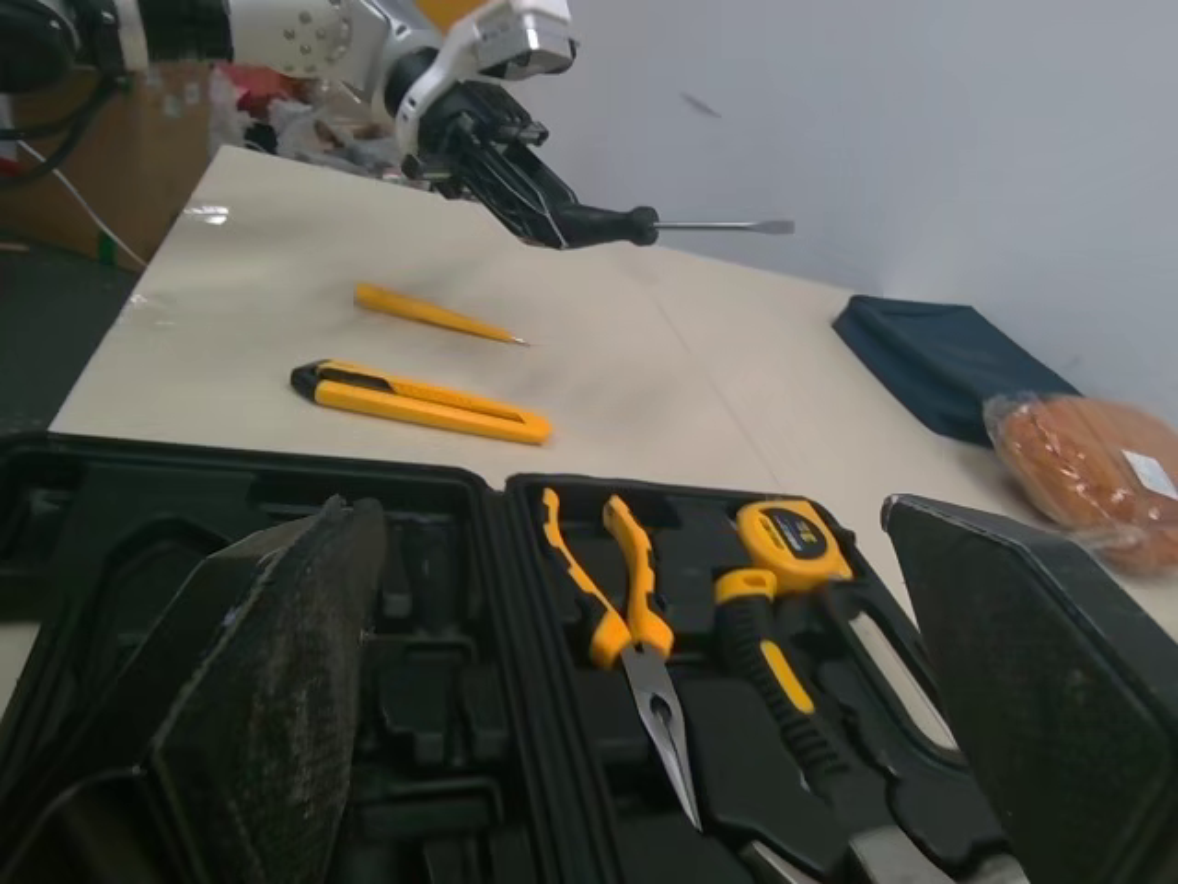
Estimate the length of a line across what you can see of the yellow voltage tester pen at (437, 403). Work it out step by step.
True size ≈ 14.5 cm
Endpoints: (291, 375), (549, 426)
Size in the image = √((549 - 291)² + (426 - 375)²) = 263 px
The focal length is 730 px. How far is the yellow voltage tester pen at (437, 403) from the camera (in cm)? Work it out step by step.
Depth = focal length · true size / size in the image = 730 · 14.5 / 263 = 40.2 cm
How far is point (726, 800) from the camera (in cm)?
23.6
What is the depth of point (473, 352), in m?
0.488
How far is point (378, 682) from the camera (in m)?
0.240
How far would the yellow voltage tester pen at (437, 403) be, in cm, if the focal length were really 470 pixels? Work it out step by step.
Depth = focal length · true size / size in the image = 470 · 14.5 / 263 = 25.9 cm
